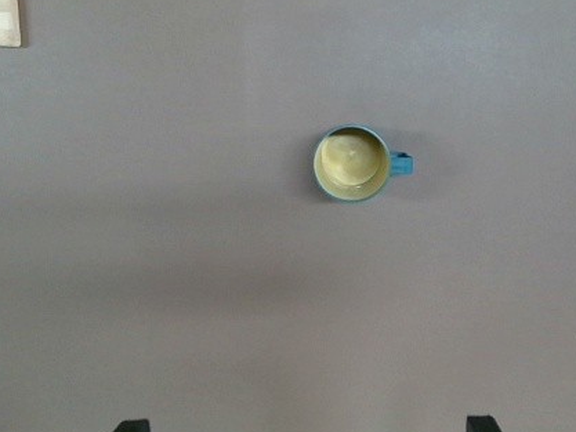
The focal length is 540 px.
the cup real width: 0.089 metres.
the cup observed depth: 0.644 metres.
